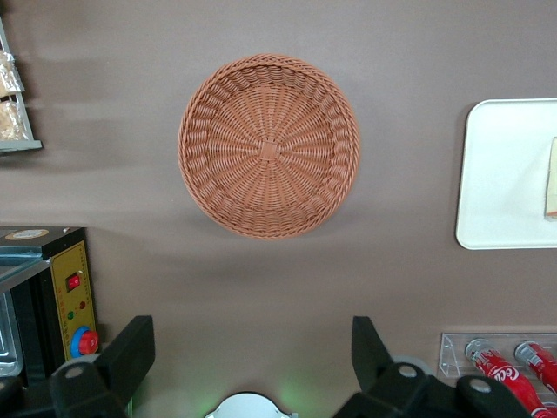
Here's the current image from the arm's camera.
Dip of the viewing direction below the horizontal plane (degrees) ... 77
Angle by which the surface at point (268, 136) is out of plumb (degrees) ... 88
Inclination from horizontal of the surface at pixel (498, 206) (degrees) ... 0
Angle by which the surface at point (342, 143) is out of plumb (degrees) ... 32
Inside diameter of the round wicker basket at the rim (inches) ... 10.8
